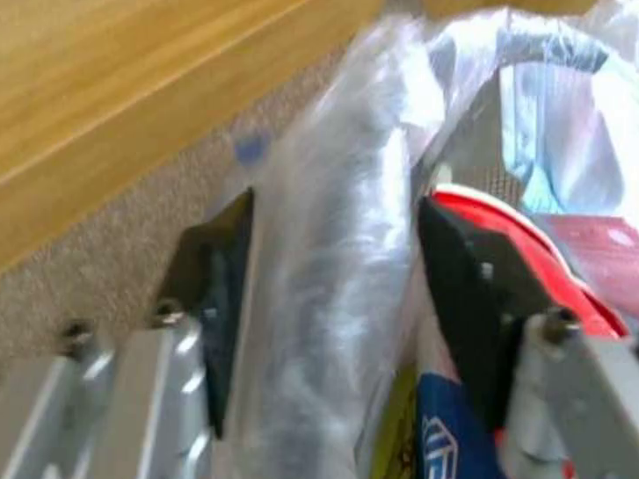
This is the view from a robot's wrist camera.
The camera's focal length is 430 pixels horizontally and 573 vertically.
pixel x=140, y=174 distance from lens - 33.7 cm
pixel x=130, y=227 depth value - 33.0 cm
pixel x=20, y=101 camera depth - 24.8 cm
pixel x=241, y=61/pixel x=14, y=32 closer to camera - pixel x=14, y=32
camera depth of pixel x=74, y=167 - 27.0 cm
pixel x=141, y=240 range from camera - 33.0 cm
